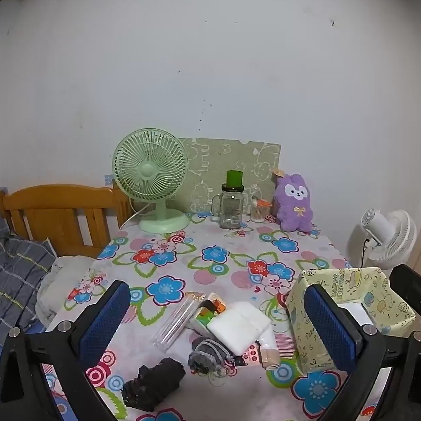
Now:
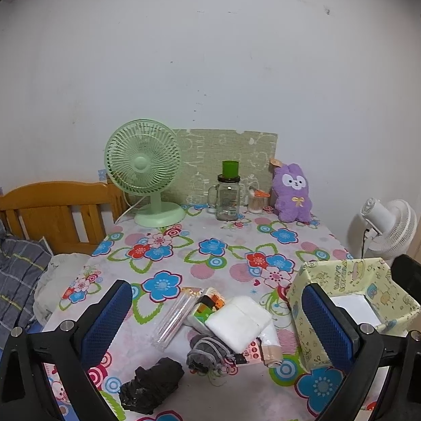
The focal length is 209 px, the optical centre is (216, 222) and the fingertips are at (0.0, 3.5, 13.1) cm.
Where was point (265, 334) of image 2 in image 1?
[264, 338]
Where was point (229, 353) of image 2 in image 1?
[229, 355]
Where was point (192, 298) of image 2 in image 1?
[194, 302]
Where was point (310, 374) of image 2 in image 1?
[306, 377]
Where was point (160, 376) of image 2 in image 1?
[162, 375]
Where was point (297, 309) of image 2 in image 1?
[295, 314]
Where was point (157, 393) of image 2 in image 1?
[159, 391]
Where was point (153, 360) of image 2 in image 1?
[156, 359]
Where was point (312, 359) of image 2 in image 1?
[308, 362]
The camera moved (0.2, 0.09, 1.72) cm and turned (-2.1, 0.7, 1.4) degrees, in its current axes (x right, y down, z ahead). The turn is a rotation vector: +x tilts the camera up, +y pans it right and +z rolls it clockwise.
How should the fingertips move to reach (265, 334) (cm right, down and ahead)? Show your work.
Same point in image 1: (264, 338)
Lens distortion: too large to triangulate
Depth ≈ 28.2 cm
Right of the camera ≈ 7.6 cm
Down from the camera ≈ 17.2 cm
Offset = (right, down, depth) - fingertips = (7.6, 17.2, 28.2) - (0.0, 3.5, 13.1) = (7.6, 13.7, 15.1) cm
Between the fingers? no
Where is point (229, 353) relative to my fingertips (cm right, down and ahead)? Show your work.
Same point in image 1: (229, 355)
Lens distortion: too large to triangulate
Depth ≈ 24.8 cm
Right of the camera ≈ 1.8 cm
Down from the camera ≈ 18.1 cm
Offset = (right, down, depth) - fingertips = (1.8, 18.1, 24.8) - (0.0, 3.5, 13.1) = (1.8, 14.6, 11.7) cm
Between the fingers? no
